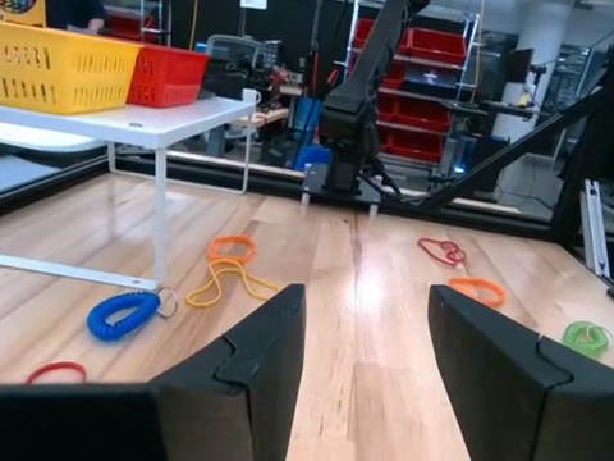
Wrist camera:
What's the left-right and up-down distance between where the gripper is pointing and the red basket located at <168, 74>?
A: 6.8 inches left, 2.5 inches down
B: 6.8 inches right, 2.5 inches up
C: 6.8 inches left, 2.5 inches up
D: 6.8 inches right, 2.5 inches down
=> C
How far does the camera sit from the yellow basket located at <17, 65>?
A: 6.1 inches
B: 11.2 inches
=> B
What is the vertical displacement of the yellow basket located at <17, 65> from the gripper axis in the tool frame?
A: 2.7 inches up
B: 2.7 inches down
=> A
how much further does the gripper need to advance to be level with the red basket located at <168, 74>
A: 13.2 inches
B: 4.2 inches
C: 23.5 inches
D: 7.5 inches
=> A
The yellow basket located at <17, 65> left of the gripper?
A: No
B: Yes
=> B
